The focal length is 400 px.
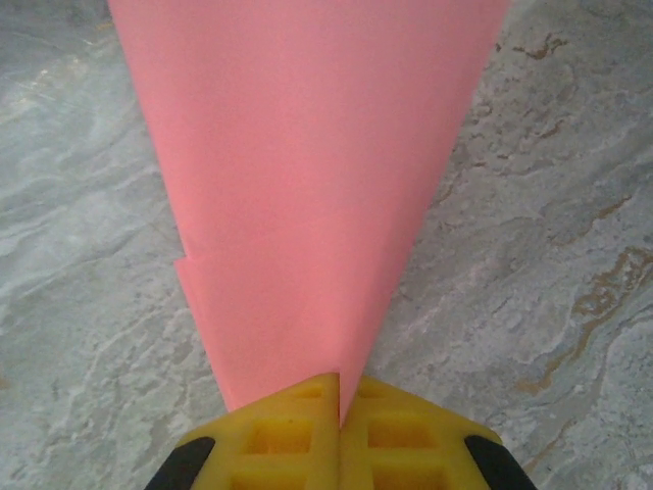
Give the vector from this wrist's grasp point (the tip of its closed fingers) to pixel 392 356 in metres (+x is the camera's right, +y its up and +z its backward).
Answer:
(0.014, 0.008, -0.006)

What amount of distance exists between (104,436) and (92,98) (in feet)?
0.242

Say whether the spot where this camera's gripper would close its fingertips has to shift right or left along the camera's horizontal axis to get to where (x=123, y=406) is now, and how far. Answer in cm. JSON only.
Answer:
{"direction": "left", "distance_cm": 4.7}

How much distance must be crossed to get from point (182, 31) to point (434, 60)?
0.059 m

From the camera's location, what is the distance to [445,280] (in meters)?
0.101

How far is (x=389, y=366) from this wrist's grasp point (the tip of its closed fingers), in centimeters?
1.5

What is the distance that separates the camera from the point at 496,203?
0.339ft

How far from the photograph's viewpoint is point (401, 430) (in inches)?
2.80

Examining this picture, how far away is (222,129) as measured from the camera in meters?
0.083

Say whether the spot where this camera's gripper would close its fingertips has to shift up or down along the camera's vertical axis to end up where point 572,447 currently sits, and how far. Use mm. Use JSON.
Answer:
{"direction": "down", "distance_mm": 21}

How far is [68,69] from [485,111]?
3.83 inches

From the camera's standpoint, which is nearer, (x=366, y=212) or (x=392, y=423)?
(x=392, y=423)

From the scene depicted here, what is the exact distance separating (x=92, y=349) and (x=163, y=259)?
0.025 meters

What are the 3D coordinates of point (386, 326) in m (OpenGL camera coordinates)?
(0.013, -0.020, -0.099)

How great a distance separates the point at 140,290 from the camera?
8.8 cm

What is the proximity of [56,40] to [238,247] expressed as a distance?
0.192ft

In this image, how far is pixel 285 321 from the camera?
0.086m

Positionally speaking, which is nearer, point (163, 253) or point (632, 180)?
point (163, 253)

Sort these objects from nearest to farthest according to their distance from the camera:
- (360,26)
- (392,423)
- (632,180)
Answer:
(392,423) → (360,26) → (632,180)

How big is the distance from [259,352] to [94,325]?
0.120 feet

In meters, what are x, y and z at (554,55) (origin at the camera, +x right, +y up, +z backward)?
(0.060, 0.051, -0.106)

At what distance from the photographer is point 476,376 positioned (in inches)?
4.07

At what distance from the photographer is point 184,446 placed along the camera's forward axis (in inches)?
2.43

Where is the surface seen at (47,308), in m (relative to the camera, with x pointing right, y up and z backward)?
(-0.061, -0.013, -0.085)

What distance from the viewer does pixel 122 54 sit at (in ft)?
0.283

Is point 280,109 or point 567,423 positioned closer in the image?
point 280,109

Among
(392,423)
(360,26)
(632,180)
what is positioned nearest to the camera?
(392,423)
